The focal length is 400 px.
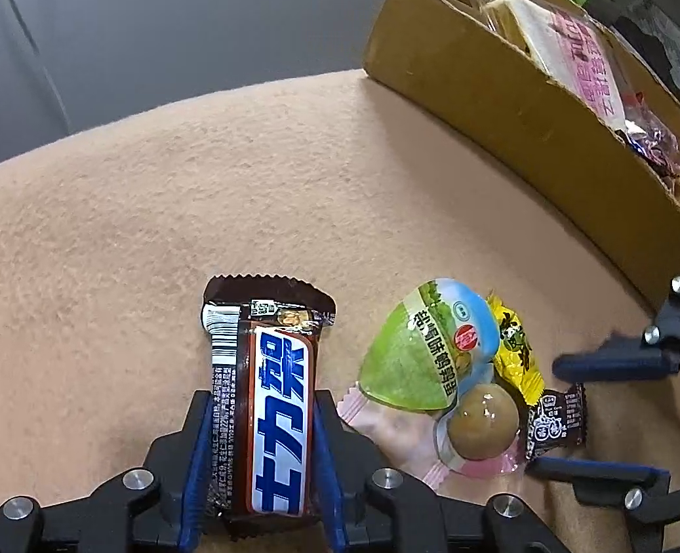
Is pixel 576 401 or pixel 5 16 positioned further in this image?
pixel 5 16

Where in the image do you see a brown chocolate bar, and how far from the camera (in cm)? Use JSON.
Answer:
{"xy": [280, 421], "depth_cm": 10.0}

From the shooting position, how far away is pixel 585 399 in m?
0.151

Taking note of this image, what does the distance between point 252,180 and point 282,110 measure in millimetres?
41

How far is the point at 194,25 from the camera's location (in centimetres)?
48.3

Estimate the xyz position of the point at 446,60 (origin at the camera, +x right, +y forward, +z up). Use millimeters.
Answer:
(51, 155, 94)

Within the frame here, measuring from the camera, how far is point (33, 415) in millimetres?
96

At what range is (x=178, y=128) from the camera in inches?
5.76

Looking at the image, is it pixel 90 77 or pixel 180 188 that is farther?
pixel 90 77

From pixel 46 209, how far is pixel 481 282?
0.571 feet

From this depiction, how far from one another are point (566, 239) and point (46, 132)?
70.1 cm

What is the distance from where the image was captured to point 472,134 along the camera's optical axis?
0.610 feet

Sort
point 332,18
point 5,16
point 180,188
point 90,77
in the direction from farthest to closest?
point 332,18 > point 90,77 > point 5,16 > point 180,188

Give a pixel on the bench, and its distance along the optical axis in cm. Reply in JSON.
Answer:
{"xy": [74, 257], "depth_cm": 11.7}

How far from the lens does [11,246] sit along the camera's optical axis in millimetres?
110

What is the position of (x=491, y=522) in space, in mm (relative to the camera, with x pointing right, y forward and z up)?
(32, 64, -46)

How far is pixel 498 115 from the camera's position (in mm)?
166

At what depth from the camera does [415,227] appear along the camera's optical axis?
0.161 m
